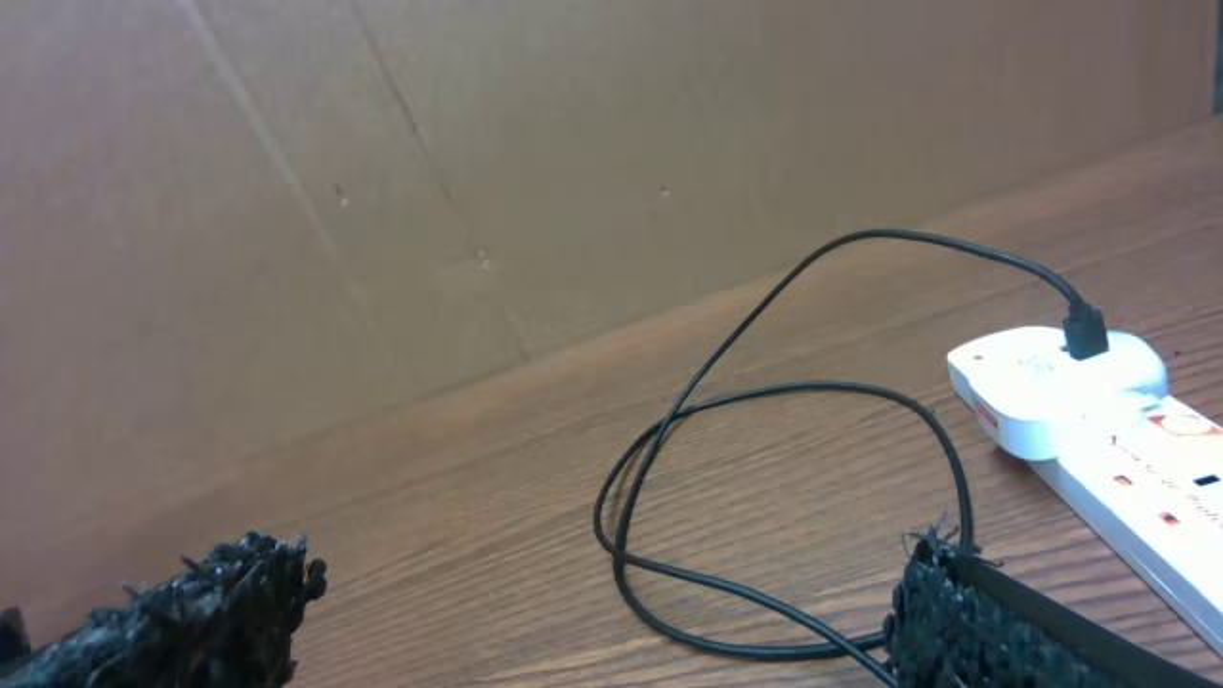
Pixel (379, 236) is 19.1cm above the work surface.
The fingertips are 18.8cm off the work surface.
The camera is 25.3cm above the work surface.
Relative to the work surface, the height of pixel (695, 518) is 0.0cm.
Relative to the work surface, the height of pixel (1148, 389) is 4.3cm.
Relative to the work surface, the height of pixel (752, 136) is 13.5cm.
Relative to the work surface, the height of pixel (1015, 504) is 0.0cm.
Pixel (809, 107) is 13.8cm above the work surface.
